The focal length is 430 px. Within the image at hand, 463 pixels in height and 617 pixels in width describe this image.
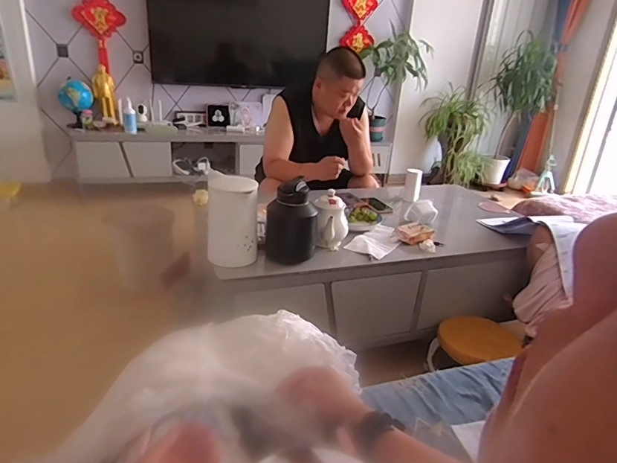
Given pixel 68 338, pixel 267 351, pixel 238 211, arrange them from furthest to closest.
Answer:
pixel 68 338
pixel 238 211
pixel 267 351

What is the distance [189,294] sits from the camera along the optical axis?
63.84 inches

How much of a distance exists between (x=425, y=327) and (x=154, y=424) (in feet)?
3.62

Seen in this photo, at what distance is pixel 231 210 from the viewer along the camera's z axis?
1167 mm

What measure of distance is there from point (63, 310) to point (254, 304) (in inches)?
36.05

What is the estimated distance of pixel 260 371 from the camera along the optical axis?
0.72 m

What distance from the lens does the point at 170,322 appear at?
1.58m

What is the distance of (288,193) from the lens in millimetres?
1195

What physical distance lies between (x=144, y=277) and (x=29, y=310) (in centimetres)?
44.9

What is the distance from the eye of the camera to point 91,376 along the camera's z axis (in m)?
1.50

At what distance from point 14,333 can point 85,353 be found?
11.79 inches

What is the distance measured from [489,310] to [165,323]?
117.9 cm

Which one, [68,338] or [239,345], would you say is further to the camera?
[68,338]

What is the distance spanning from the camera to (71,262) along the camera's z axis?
184.0cm

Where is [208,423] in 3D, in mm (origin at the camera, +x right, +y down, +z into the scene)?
(-148, 284, 637)

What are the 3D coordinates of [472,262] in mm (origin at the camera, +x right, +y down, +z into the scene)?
(544, 102, 1428)

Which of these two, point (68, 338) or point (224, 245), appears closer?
point (224, 245)

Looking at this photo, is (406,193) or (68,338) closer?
(68,338)

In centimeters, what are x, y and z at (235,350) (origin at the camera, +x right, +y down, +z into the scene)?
(-12.8, 20.6, 74.9)

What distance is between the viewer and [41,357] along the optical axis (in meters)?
1.53

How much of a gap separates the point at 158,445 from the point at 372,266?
87.4cm

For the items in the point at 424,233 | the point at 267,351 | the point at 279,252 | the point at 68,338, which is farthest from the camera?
the point at 68,338

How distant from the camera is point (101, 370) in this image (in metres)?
1.52
